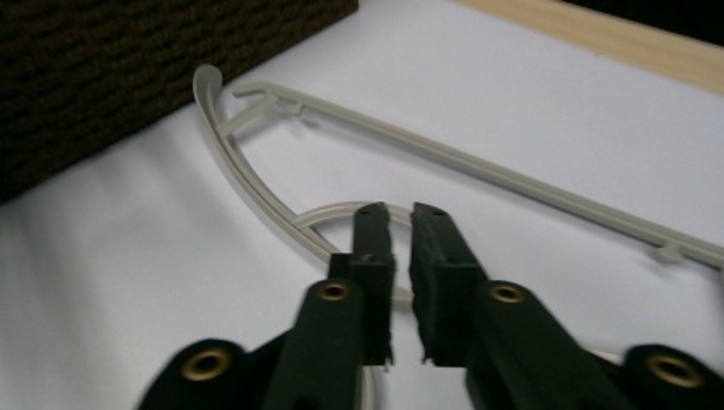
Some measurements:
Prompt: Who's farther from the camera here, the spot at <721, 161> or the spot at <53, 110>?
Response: the spot at <53, 110>

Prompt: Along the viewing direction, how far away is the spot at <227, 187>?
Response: 0.247 meters

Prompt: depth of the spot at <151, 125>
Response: 0.295 meters

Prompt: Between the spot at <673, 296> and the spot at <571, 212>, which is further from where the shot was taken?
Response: the spot at <571, 212>

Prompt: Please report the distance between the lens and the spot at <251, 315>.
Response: 0.191 meters

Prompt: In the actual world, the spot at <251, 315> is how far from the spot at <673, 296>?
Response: 0.203 meters

